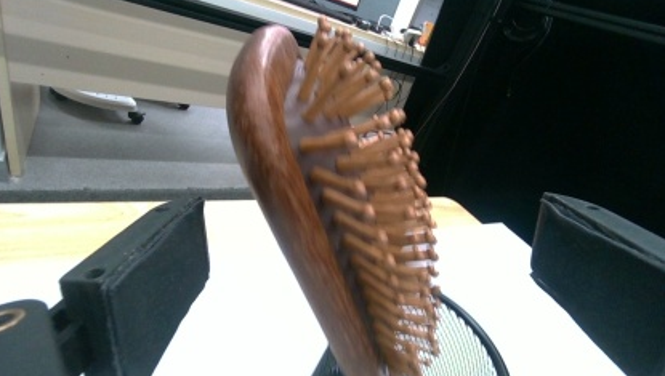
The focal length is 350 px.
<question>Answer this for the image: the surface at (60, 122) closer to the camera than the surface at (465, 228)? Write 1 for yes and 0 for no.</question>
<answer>0</answer>
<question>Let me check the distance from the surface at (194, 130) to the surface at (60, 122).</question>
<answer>0.548 m</answer>
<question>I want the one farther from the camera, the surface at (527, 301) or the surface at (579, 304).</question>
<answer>The surface at (527, 301)</answer>
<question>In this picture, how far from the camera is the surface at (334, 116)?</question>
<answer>0.072 m</answer>
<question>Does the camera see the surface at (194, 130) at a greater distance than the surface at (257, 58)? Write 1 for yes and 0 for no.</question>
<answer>1</answer>
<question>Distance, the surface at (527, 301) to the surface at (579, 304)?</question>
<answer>0.370 m</answer>
